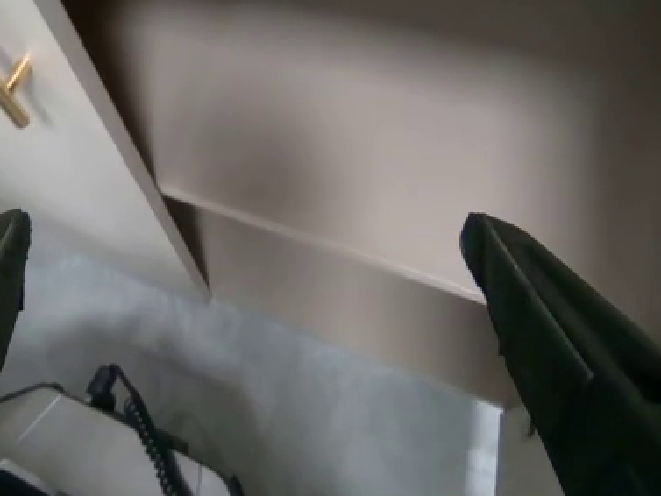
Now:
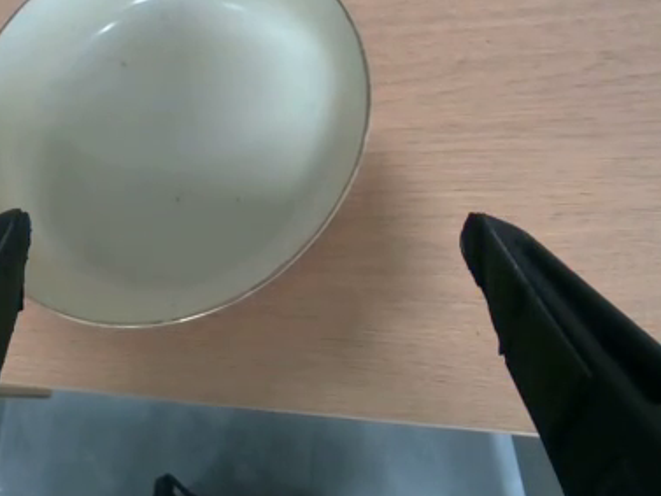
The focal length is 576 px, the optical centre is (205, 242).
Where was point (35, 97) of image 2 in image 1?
out of view
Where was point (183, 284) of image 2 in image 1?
out of view
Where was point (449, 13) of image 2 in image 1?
out of view
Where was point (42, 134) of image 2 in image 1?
out of view
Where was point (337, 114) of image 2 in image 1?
out of view
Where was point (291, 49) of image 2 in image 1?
out of view
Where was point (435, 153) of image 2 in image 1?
out of view
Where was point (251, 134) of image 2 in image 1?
out of view
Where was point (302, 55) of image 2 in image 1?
out of view
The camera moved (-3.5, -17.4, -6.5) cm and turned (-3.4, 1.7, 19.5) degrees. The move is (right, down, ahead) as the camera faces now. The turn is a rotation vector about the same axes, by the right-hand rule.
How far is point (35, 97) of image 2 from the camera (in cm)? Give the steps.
Same point in image 1: out of view, so can't triangulate
Depth by eye ≈ 24.9 cm
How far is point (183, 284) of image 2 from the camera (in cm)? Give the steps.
Same point in image 1: out of view, so can't triangulate
Depth by eye ≈ 20.9 cm
